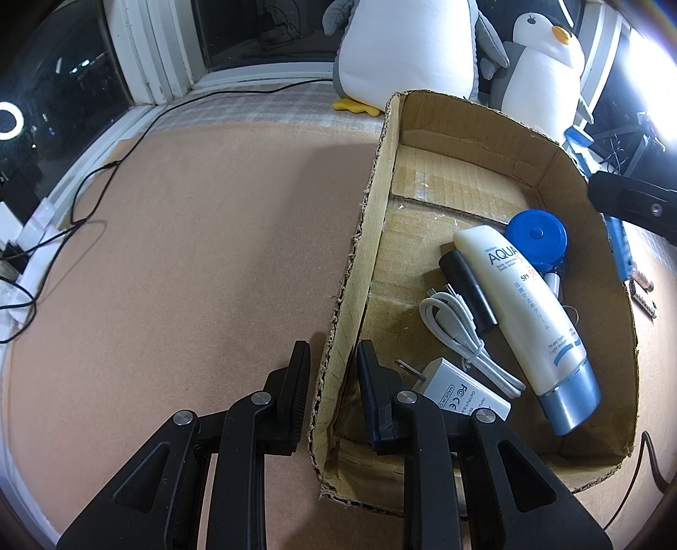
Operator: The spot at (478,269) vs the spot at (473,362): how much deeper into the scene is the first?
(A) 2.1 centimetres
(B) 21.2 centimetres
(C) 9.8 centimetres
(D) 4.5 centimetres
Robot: (A) 2.1 centimetres
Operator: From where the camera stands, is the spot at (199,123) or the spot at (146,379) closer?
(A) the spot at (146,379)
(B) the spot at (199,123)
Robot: (A) the spot at (146,379)
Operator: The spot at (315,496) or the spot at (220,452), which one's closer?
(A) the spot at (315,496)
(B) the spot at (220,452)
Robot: (B) the spot at (220,452)
